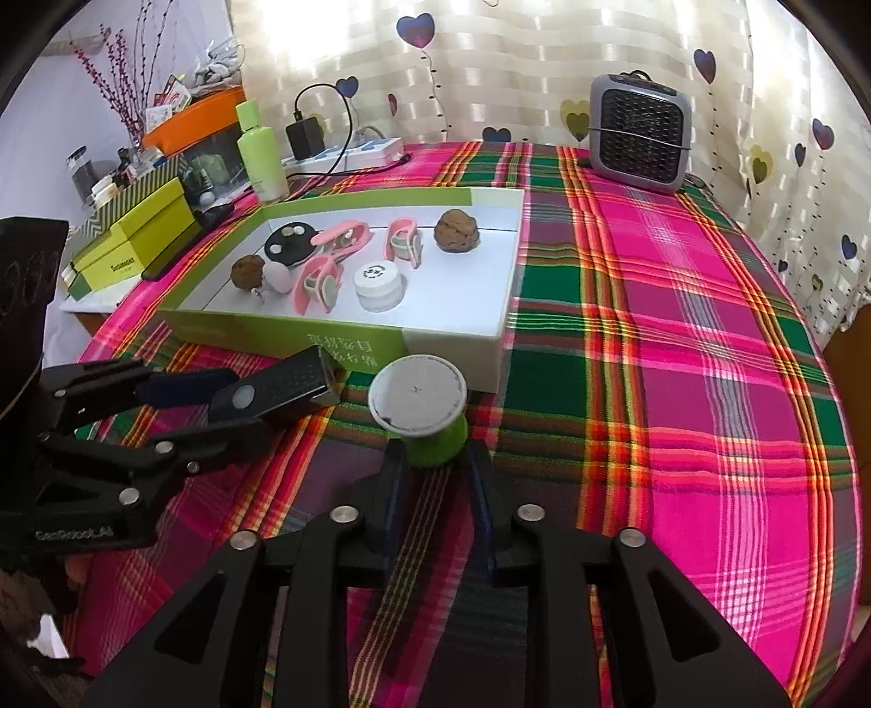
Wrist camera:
Give me the direct distance from the little white jar at <379, 284> to the white lid at <418, 394>.
a) 155 mm
b) 87 mm
=> b
Measured side to side, is the little white jar at <379, 284> larger than 10 mm?
a) Yes
b) No
=> a
Between the white lid at <418, 394> and the grey heater at <639, 121>, which is nearer the lens?
a) the white lid
b) the grey heater
=> a
With the gripper opened to 20 mm, will the white lid at <418, 394> fit between the fingers?
a) No
b) Yes
=> a
Give me the range from the camera to the little white jar at <379, 284>.
a) 178 mm
b) 253 mm
=> a
